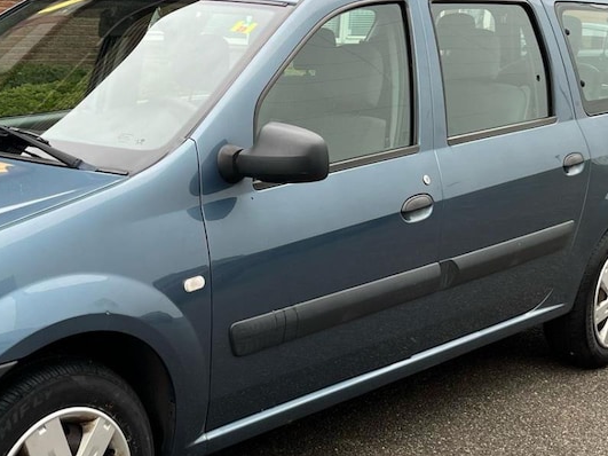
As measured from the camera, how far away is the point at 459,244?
397cm

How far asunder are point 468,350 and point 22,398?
83.5 inches

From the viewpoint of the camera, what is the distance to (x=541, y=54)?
459 cm

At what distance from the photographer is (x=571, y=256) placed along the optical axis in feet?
15.4

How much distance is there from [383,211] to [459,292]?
61cm

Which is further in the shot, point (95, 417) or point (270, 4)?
point (270, 4)

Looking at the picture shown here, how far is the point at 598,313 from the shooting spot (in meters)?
5.00

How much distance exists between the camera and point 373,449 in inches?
160

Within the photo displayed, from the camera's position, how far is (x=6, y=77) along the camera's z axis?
3.71m

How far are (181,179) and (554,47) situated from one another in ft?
7.36

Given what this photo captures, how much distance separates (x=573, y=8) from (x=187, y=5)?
1968mm

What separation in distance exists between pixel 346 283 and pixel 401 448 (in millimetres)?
902

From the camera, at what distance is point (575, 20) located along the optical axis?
4.86 m

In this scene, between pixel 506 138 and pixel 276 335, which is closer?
pixel 276 335

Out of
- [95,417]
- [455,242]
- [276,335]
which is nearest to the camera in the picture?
[95,417]

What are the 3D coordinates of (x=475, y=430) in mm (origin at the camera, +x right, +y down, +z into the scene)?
(657, 782, 4320)

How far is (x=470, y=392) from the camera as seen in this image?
4736mm

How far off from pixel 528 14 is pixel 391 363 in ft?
5.37

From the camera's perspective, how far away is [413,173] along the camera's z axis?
3.76 metres

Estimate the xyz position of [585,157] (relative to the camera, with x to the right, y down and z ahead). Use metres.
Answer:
(1.16, -0.29, 4.66)

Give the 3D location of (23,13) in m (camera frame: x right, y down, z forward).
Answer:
(-1.08, -0.83, 4.11)

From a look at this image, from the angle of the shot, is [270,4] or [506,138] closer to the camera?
[270,4]

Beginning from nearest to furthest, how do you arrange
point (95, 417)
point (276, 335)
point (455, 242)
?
point (95, 417) → point (276, 335) → point (455, 242)
